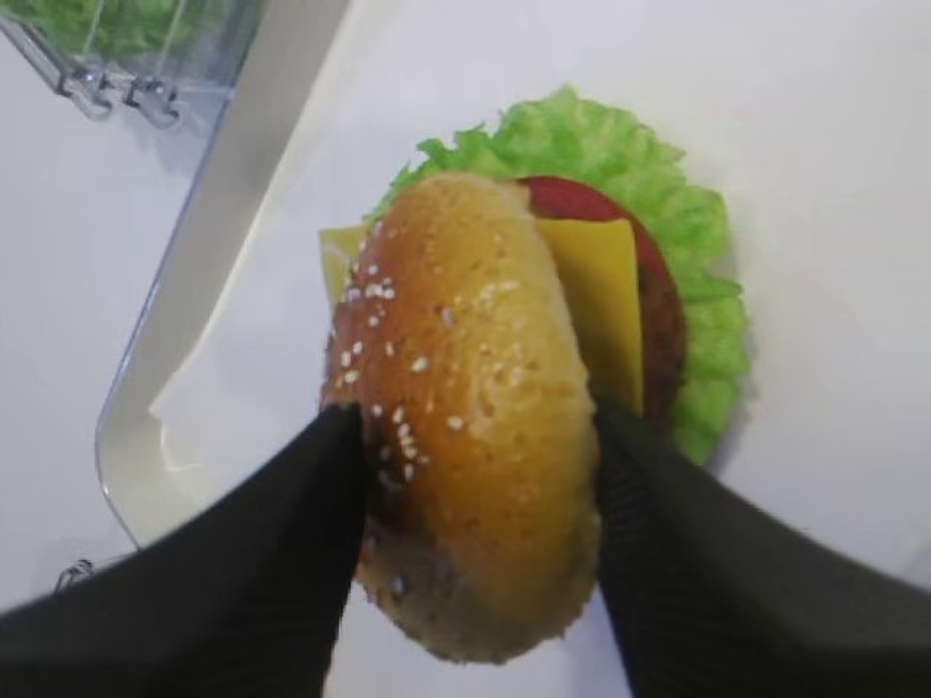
how much the gripper must go left-right, up-down and front-back for touching the top bun at column 454, row 349?

Should be 0.1 inches left, 1.1 inches up and 0.2 inches back.

